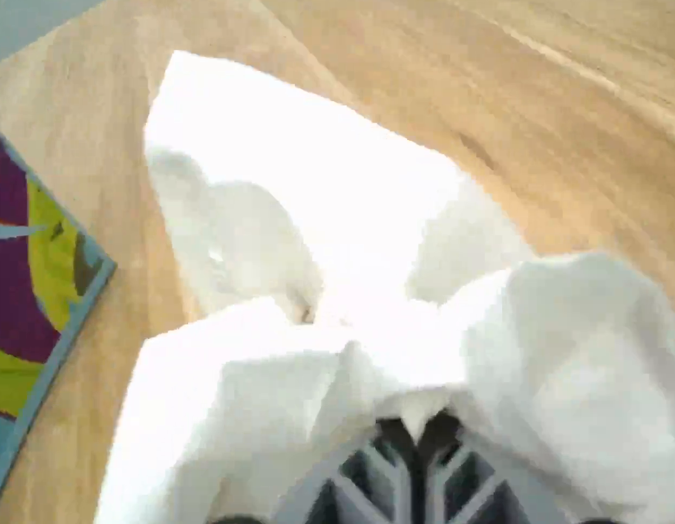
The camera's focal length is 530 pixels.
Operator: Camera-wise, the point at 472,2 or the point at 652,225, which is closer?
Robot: the point at 652,225
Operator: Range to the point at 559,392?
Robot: around 98 mm
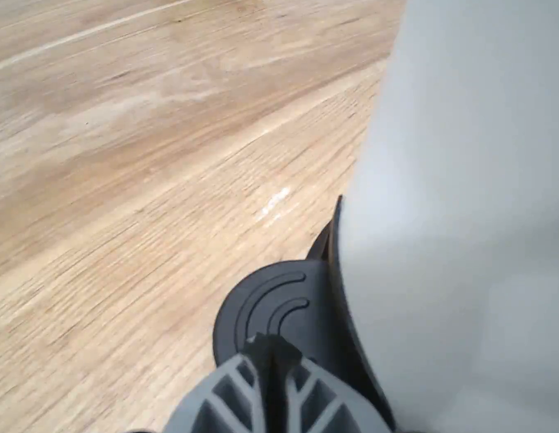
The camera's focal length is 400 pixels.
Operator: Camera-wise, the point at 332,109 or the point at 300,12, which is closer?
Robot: the point at 332,109
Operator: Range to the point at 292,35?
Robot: around 298 mm
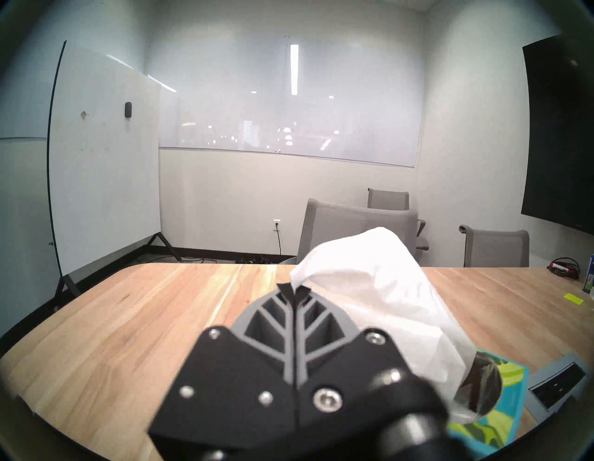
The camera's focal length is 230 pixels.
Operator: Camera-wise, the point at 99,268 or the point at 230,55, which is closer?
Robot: the point at 99,268
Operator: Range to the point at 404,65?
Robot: around 2067 mm
